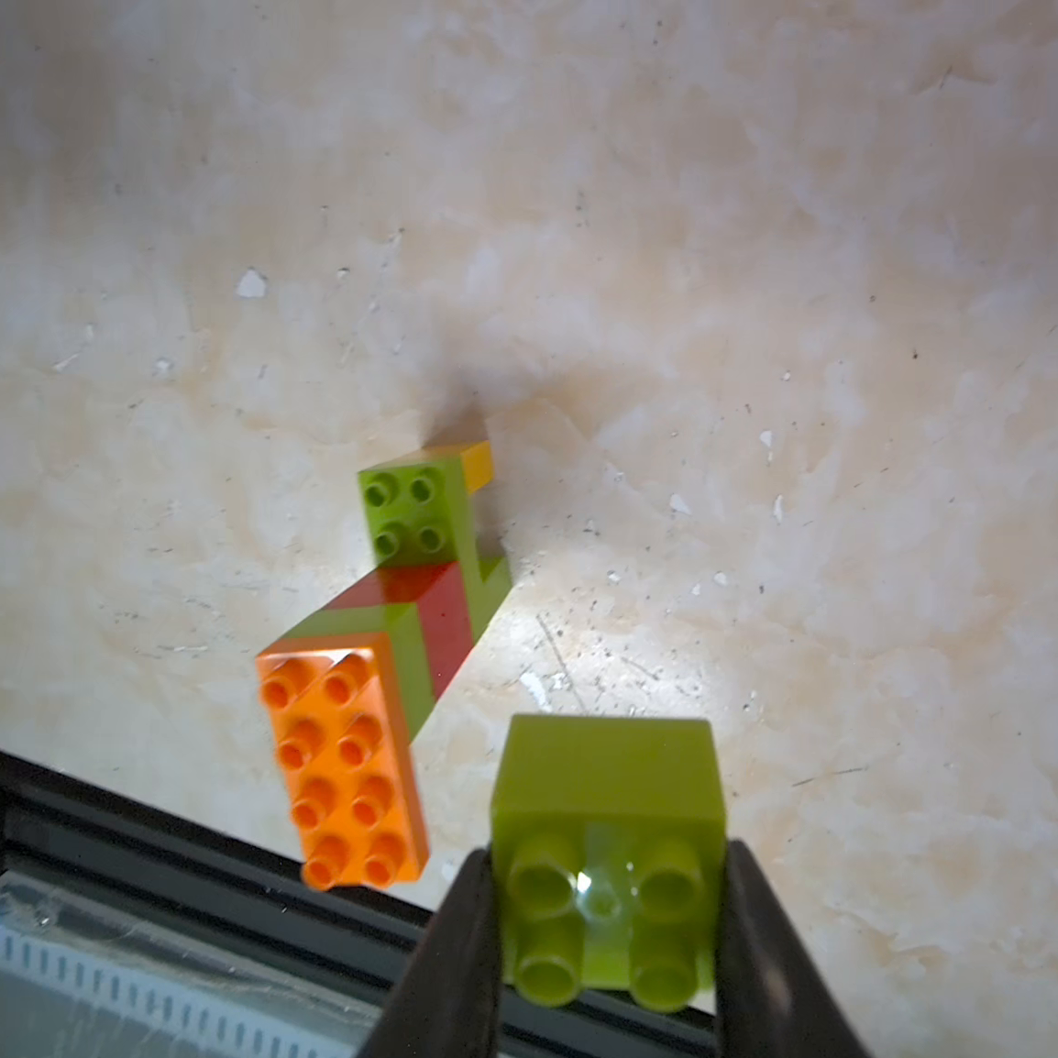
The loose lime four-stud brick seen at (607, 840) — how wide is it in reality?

I'd put it at 1.2 inches.

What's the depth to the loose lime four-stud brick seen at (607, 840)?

I'd say 3.3 inches.

